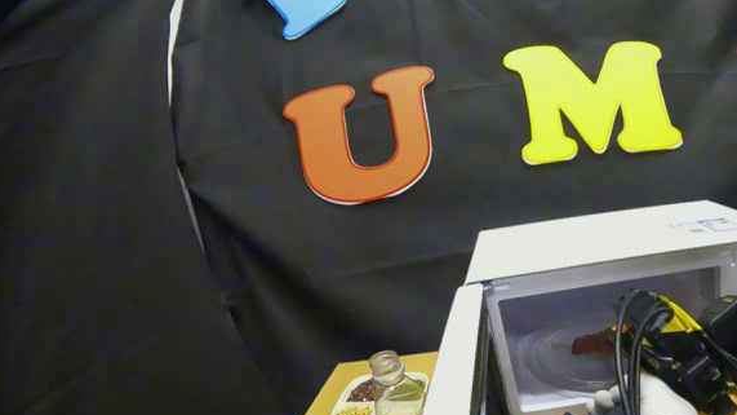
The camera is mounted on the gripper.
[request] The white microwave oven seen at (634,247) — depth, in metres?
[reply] 0.364 m
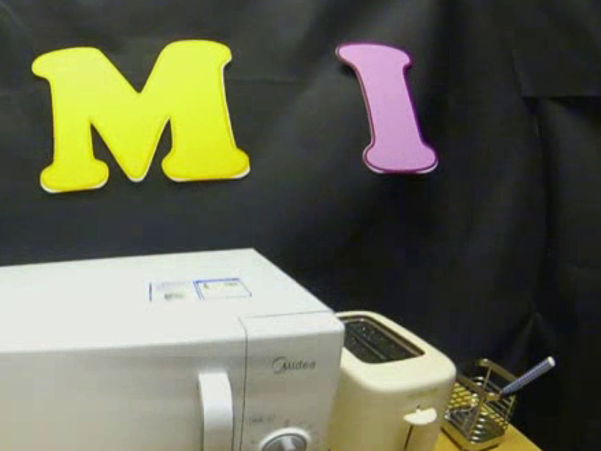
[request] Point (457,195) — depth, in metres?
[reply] 0.835 m
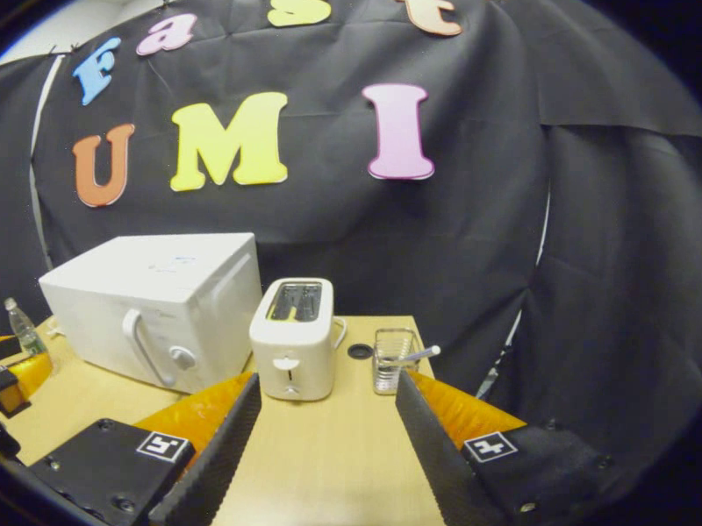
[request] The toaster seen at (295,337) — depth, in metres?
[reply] 0.390 m
